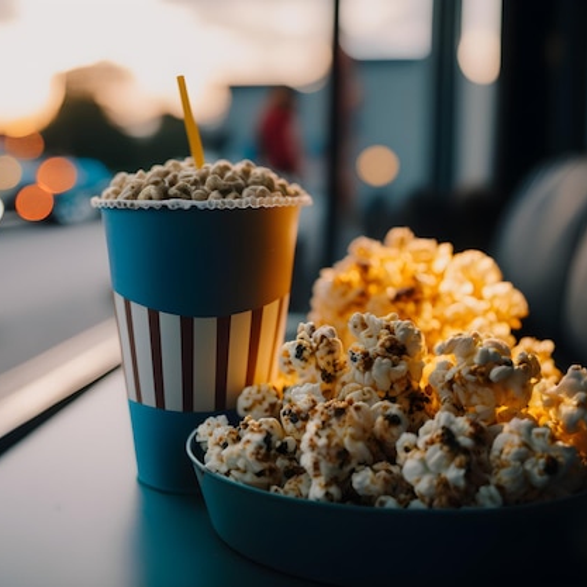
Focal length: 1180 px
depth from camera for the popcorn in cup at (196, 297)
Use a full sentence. From where the picture was taken, the popcorn in cup at (196, 297) is about 520 millimeters away.
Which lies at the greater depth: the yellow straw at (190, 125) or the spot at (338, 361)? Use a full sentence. Of the yellow straw at (190, 125) and the spot at (338, 361), the more distant from the viewpoint is the yellow straw at (190, 125).
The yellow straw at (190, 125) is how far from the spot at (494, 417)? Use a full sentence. The real-world distance between the spot at (494, 417) and the yellow straw at (190, 125) is approximately 214 millimeters.
